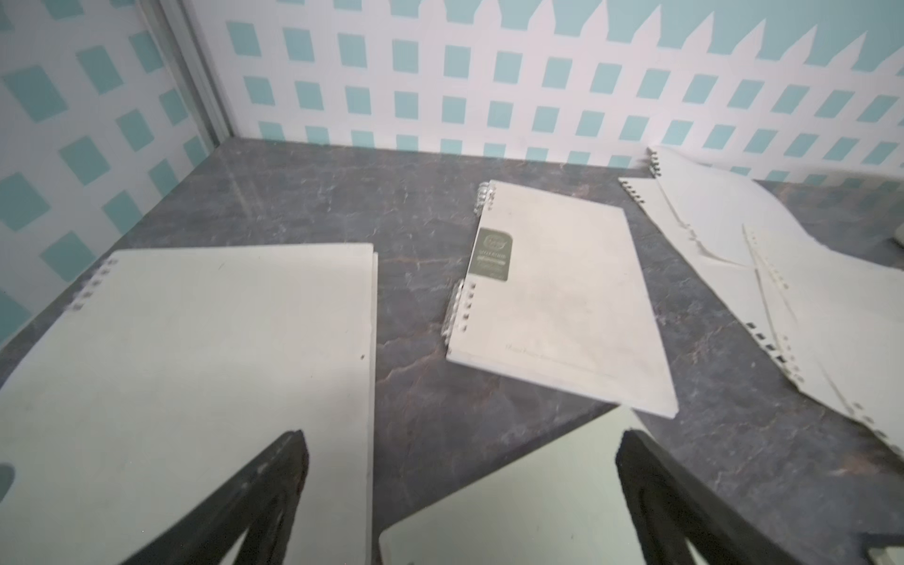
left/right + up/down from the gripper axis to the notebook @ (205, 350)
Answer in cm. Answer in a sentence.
Move the gripper 14.8 cm left and 3.3 cm down.
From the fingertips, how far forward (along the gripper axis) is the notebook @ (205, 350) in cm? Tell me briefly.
Still 8.5 cm.
